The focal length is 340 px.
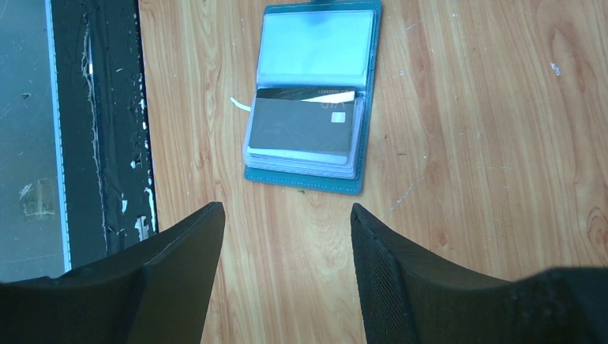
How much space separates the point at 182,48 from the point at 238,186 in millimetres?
152

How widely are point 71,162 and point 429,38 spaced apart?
38.5 cm

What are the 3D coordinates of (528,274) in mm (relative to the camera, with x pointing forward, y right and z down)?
(241, 158, 72)

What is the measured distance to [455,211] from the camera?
256 millimetres

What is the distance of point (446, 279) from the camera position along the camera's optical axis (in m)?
0.07

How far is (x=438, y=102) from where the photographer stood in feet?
0.86

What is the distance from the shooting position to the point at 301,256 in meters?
0.29

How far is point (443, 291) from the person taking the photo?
2.14 inches

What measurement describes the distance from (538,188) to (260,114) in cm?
21.7

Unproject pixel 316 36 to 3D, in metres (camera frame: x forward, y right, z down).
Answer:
(0.280, 0.010, -0.112)

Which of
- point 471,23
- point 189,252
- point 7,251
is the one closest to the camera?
point 189,252

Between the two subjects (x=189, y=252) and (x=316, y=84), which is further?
(x=316, y=84)

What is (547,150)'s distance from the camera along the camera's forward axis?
239mm

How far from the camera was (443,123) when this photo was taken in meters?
0.26

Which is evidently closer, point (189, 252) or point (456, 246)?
point (189, 252)

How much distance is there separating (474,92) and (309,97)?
0.409 ft

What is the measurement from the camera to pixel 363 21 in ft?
0.88

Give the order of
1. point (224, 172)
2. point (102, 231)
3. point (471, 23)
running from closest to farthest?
point (471, 23) → point (224, 172) → point (102, 231)

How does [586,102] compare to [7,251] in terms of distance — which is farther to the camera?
[7,251]

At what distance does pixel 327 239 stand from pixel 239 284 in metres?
0.09

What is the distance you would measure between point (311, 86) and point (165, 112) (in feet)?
0.52

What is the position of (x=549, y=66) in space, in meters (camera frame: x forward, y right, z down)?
(0.240, 0.173, -0.074)

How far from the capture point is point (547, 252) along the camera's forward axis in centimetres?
23.7
